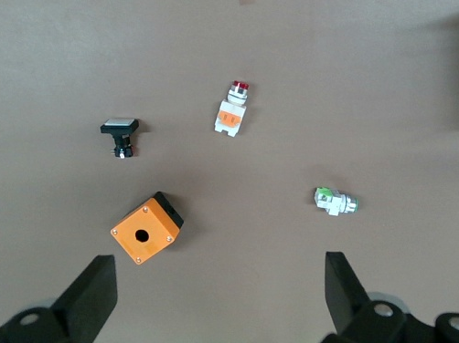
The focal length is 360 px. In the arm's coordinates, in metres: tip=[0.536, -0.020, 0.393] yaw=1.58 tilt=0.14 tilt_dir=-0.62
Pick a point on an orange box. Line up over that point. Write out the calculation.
Orange box: pixel (152, 228)
Going straight down, the gripper lands at: (259, 116)
Gap right in the image ≈ -0.161 m
Gap up in the image ≈ -0.162 m
Image right, in the arm's axes = (cos(yaw), sin(yaw)) = (cos(1.58), sin(1.58)) = (-0.009, 1.000)
Image up, in the arm's axes = (-sin(yaw), cos(yaw)) = (-1.000, -0.009)
Move = gap right * image right + gap up * image up = -0.161 * (-0.009, 1.000) + (-0.162) * (-1.000, -0.009) = (0.163, -0.160) m
Goal = tip + move = (0.536, -0.020) + (0.163, -0.160) = (0.699, -0.180) m
Distance to move = sqrt(0.163^2 + (-0.160)^2) = 0.228 m
Lined up before the move (within 0.02 m)? 0.228 >= 0.02, so no
